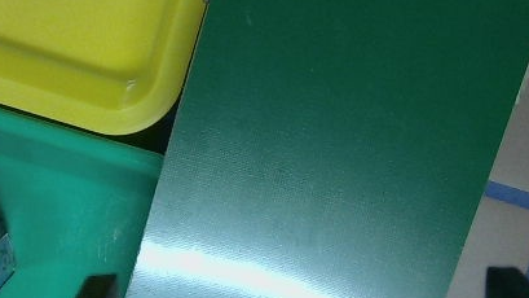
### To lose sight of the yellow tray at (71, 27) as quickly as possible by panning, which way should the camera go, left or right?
right

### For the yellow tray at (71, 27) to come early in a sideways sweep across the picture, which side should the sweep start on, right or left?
left

